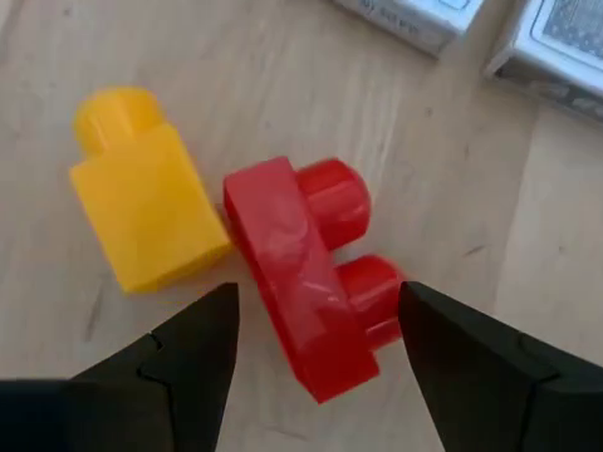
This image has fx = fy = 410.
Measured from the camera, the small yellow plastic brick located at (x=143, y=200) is 4.1 inches away.
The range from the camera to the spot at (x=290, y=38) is 5.8 inches.
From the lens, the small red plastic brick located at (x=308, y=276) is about 4.2 inches away.
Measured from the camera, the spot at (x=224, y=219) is 5.3 inches away.
